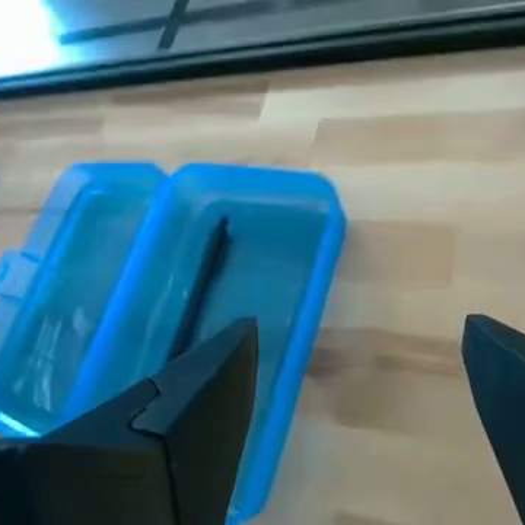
Report the distance the black pen at column 206, row 277 lies ahead of the fingertips along the gripper's heading.
a: 21.8 cm
b: 46.3 cm
=> a
How much lateral travel brings the tool tip in line with the black pen at column 206, row 277?
a: right: 9.7 cm
b: left: 9.7 cm
=> b
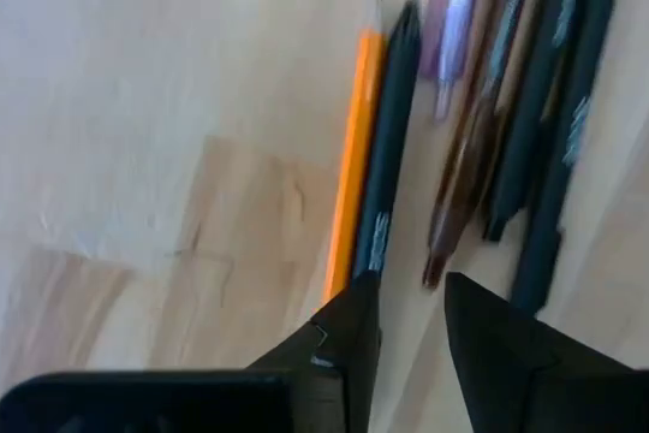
Report the distance the black pen at column 388, row 144 lies ahead of the fingertips along the gripper's heading.
a: 5.8 cm
b: 3.9 cm
c: 2.6 cm
=> c
How much lateral travel brings the tool tip in line with the black pen at column 388, row 144?
=> Left: 0.7 cm
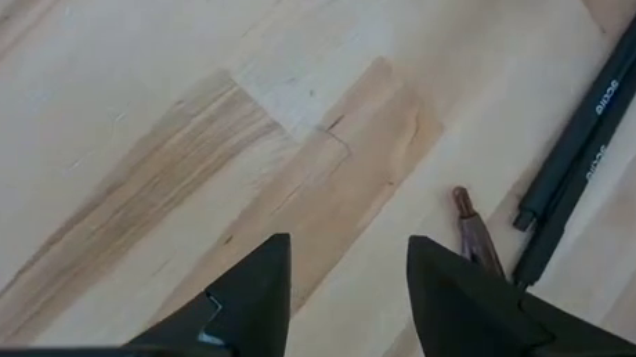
Report the distance the pens at column 586, row 126 lies ahead of the fingertips along the gripper's heading.
a: 36.7 cm
b: 67.0 cm
c: 11.1 cm
d: 20.2 cm
=> c
How much lateral travel brings the tool tip in line with the pens at column 586, row 126?
a: right: 12.1 cm
b: left: 12.1 cm
=> a
